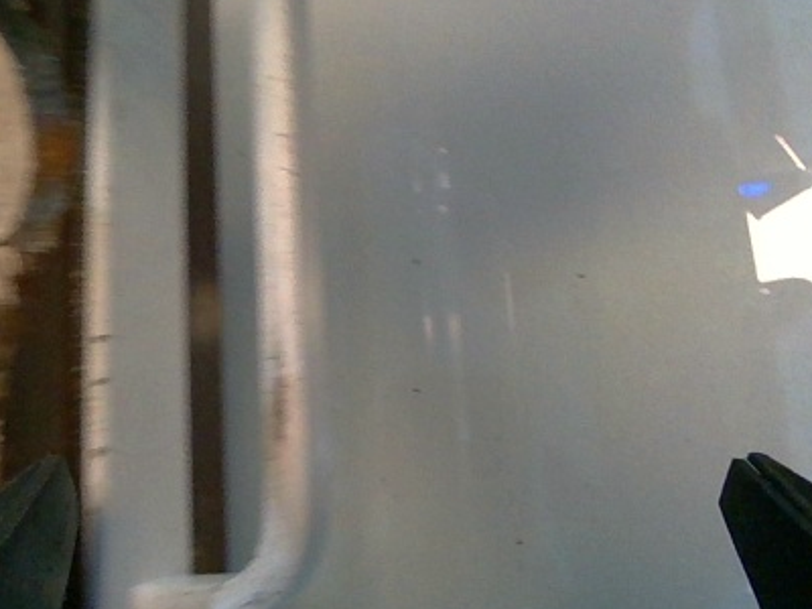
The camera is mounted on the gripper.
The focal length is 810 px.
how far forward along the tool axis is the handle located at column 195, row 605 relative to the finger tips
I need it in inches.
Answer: 0.4 in
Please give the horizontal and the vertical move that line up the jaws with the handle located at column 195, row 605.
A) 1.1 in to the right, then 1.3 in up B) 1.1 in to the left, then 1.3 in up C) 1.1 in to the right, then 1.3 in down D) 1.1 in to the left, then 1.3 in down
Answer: D)
